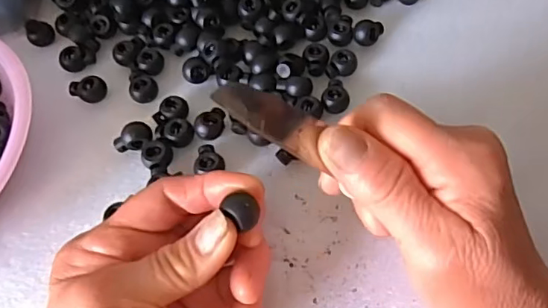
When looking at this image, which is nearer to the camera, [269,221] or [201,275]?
[201,275]

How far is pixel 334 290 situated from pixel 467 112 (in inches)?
5.52

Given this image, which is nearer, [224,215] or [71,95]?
[224,215]

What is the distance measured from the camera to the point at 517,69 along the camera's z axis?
32.3 centimetres

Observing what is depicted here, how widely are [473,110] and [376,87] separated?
0.064 m

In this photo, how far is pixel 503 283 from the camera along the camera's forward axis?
0.189 m

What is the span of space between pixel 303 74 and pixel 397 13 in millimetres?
88

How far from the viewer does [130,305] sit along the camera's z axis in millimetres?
216

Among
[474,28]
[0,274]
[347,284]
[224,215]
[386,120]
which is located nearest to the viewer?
[386,120]

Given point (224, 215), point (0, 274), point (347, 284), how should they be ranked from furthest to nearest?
point (0, 274) > point (347, 284) > point (224, 215)

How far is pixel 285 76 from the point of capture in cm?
32.9

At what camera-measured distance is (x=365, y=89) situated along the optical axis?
33.1 centimetres

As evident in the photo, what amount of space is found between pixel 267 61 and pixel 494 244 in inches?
7.84

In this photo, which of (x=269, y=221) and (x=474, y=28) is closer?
(x=269, y=221)

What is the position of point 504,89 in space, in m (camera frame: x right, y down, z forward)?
(0.151, -0.042, 0.319)

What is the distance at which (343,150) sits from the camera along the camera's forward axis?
19.8 cm

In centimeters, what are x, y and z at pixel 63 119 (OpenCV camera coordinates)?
(-13.2, -2.3, 34.8)

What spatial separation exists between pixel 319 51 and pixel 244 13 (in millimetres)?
58

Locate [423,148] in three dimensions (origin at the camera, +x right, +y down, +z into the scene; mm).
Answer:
(59, -3, 196)

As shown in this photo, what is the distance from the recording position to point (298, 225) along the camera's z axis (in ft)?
0.974

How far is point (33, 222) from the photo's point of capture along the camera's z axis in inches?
12.47

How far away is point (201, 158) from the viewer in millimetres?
310
